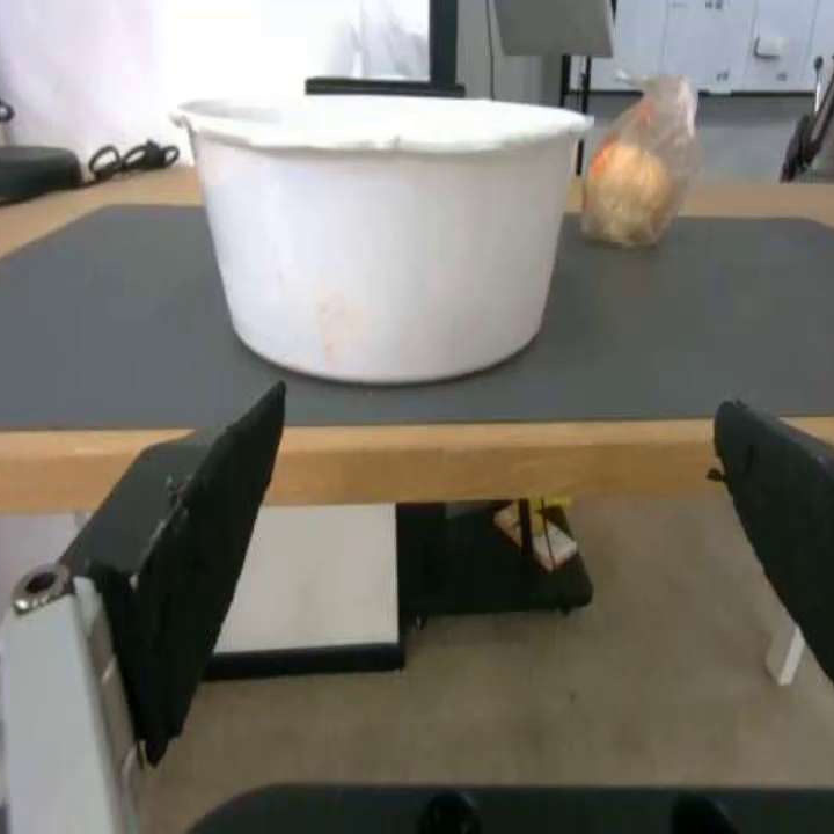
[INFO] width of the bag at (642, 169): 8.3 centimetres
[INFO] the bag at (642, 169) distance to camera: 49.2 centimetres
